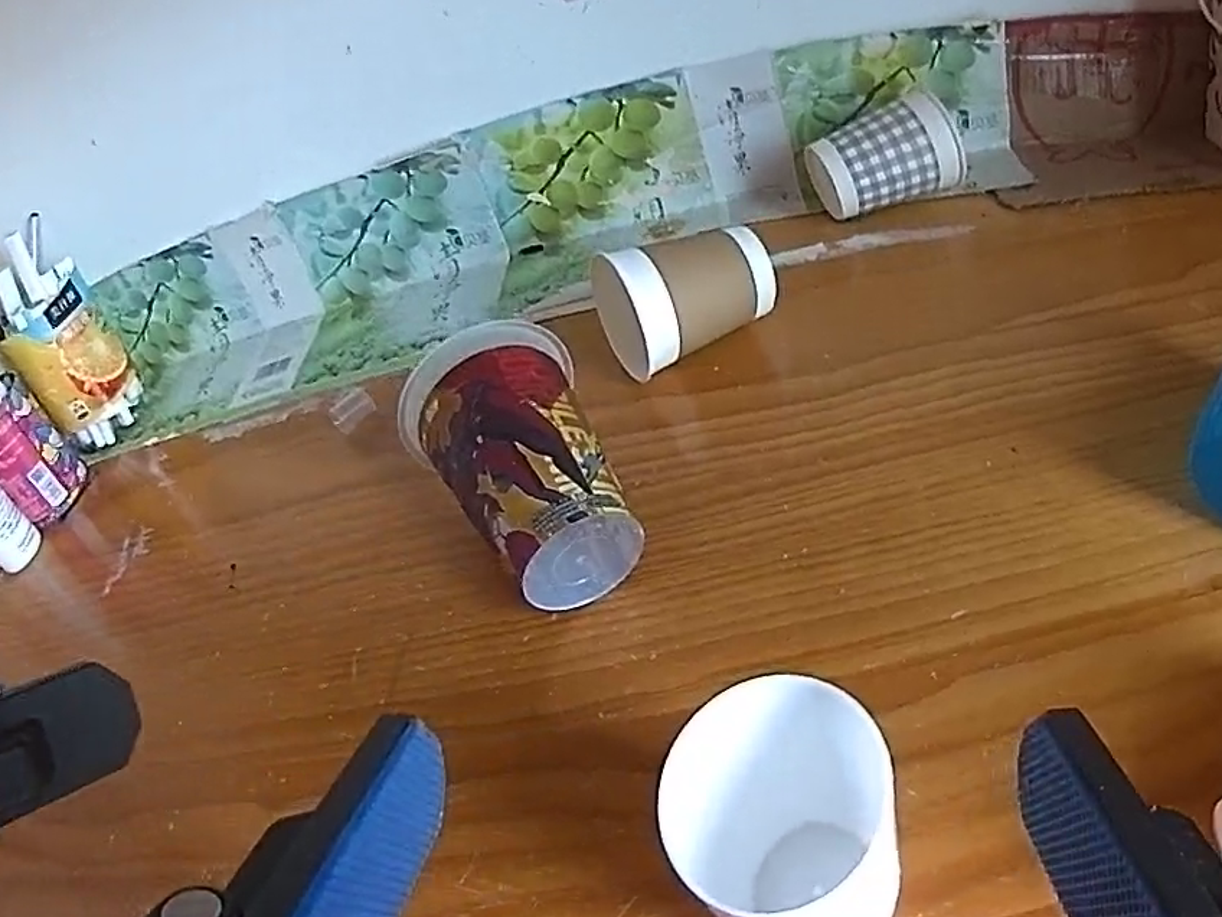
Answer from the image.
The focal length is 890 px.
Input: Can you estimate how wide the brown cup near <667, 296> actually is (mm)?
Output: 57
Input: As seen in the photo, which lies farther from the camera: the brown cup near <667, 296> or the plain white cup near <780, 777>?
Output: brown cup
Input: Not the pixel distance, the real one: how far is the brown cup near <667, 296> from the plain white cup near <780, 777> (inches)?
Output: 11
